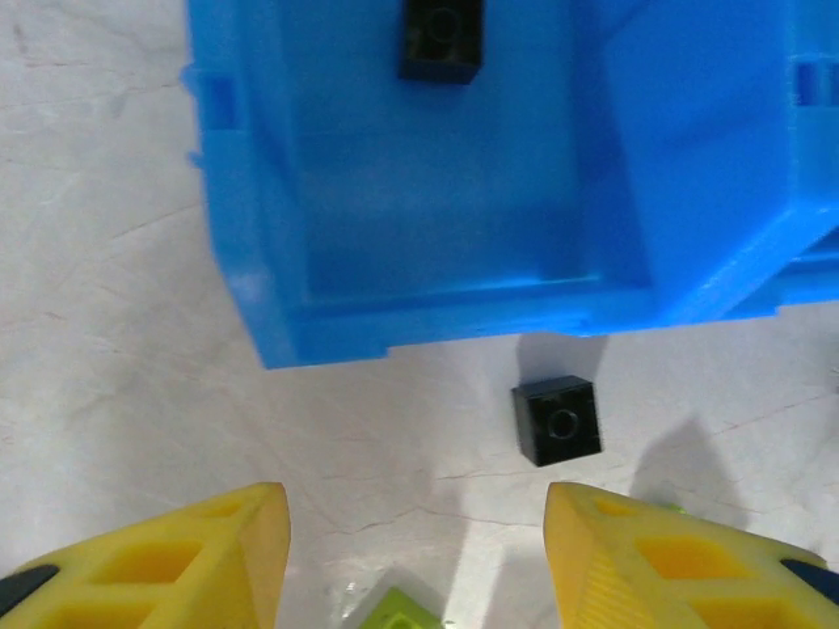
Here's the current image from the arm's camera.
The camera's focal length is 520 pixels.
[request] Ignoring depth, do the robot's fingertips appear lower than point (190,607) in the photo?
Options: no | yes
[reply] no
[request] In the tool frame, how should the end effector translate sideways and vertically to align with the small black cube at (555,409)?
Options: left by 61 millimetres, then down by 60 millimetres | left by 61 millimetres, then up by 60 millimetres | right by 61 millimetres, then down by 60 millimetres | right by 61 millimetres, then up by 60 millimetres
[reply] right by 61 millimetres, then down by 60 millimetres
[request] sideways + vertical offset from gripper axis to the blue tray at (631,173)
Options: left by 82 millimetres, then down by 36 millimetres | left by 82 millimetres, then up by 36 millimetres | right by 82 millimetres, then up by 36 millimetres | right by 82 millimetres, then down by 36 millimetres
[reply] right by 82 millimetres, then up by 36 millimetres
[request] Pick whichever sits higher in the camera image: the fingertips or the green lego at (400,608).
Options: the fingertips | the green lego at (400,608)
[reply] the fingertips
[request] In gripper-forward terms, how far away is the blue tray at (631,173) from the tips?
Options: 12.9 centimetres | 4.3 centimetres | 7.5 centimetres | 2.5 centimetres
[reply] 12.9 centimetres
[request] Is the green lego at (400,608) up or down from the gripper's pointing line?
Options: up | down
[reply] down
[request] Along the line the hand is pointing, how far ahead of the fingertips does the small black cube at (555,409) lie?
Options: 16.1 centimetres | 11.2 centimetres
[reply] 11.2 centimetres
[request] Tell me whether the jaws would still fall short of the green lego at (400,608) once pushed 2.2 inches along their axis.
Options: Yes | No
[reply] Yes
